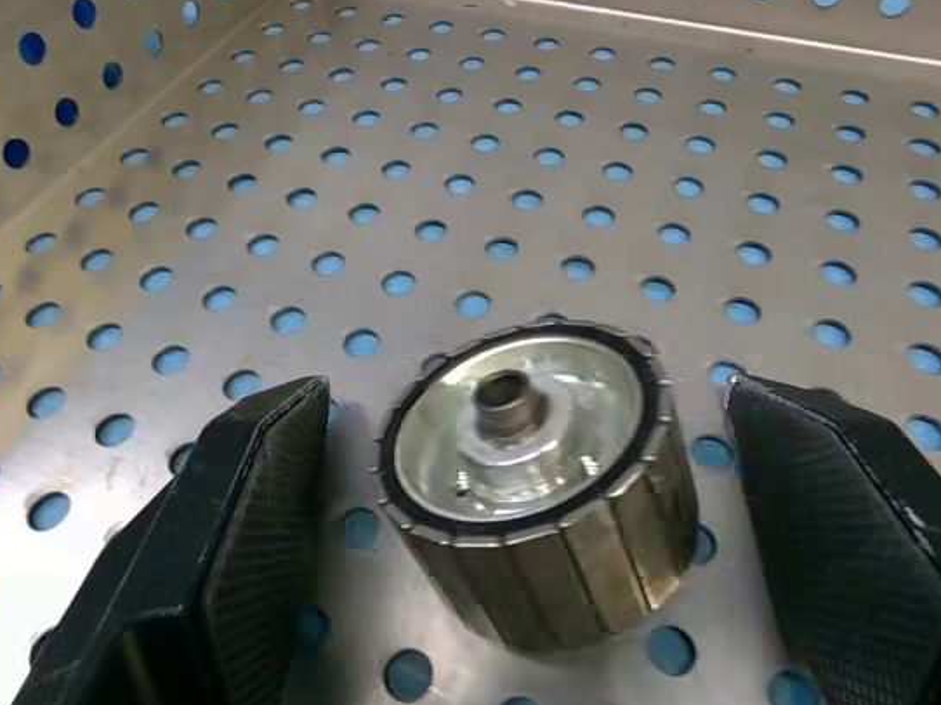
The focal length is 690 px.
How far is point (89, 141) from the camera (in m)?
0.158
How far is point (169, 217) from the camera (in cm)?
14.6
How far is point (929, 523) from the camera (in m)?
0.063
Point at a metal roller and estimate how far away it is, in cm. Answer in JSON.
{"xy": [535, 478], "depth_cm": 7.6}
